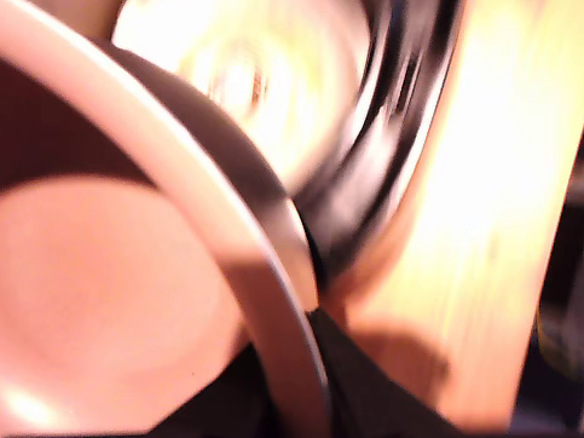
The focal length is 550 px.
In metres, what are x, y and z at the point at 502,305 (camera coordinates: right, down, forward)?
(0.141, 0.058, 0.375)

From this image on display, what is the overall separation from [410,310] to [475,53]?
18.6 cm

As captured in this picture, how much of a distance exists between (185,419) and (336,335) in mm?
40

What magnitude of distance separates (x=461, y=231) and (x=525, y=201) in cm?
4.6

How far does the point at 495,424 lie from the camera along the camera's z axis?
14.61 inches

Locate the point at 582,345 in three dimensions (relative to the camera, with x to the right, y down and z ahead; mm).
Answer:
(188, 82, 365)

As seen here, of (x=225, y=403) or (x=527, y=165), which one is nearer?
(x=225, y=403)

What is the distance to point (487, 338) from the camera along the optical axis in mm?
375

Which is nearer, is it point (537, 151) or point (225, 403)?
point (225, 403)

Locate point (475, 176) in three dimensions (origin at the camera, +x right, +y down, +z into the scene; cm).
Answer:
(12.7, -3.0, 38.3)

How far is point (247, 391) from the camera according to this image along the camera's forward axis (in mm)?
94

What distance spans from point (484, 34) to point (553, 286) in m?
0.18

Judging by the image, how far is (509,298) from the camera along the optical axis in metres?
0.38

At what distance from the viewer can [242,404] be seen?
0.293ft

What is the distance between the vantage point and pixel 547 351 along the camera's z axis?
0.37 metres

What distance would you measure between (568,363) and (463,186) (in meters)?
0.13

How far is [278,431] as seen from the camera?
0.10 metres

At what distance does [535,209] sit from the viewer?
1.230 ft

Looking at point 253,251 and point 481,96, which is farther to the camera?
point 481,96

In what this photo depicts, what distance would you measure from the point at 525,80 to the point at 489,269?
0.436 feet

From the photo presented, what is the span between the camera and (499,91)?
1.259 ft
